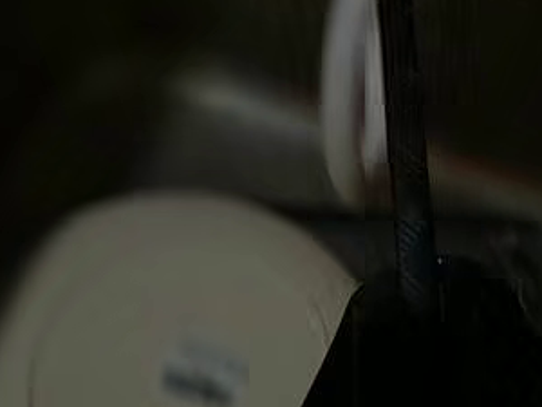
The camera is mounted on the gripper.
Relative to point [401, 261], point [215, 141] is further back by 33.7 cm.
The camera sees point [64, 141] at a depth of 40.6 cm.
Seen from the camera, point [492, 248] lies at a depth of 43.7 cm.
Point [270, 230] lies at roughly 37.8 cm from the camera.
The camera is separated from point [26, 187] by 39.3 cm.
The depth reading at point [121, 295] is 34.3 cm.
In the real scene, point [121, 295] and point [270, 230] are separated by 8.0 cm, point to point.
